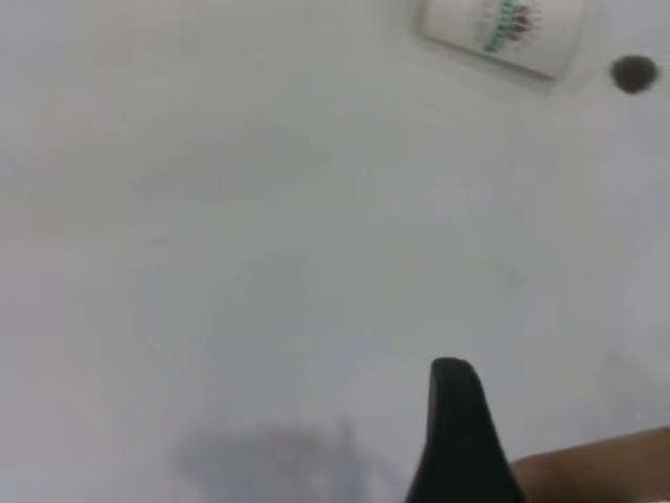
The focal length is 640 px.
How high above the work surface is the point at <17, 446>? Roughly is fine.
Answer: It's 0 mm up.
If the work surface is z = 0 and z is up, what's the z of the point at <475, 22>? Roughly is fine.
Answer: It's 55 mm up.
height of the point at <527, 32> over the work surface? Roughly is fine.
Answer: It's 65 mm up.
